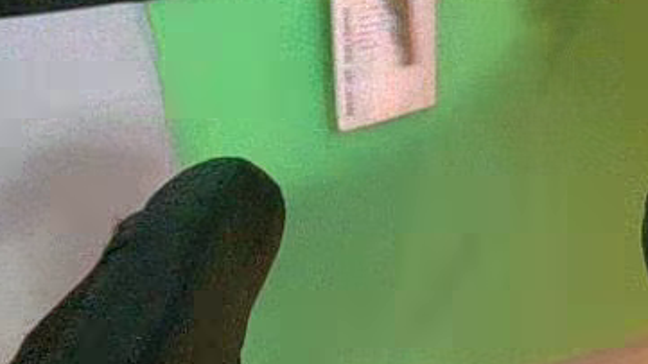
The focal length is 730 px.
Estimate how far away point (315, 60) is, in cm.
30.7
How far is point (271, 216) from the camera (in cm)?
10.3
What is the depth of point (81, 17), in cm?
27.2
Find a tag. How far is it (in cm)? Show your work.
Position in the image: (381, 88)
Opposite edges: (333, 27), (435, 23)
Size in pixels = sqrt((435 - 333)^2 + (27 - 23)^2) = 102 px
True size ≈ 4.5 cm
Distance from the camera = focal length * true size / size in pixels = 730 * 4.5 / 102 = 32.2 cm
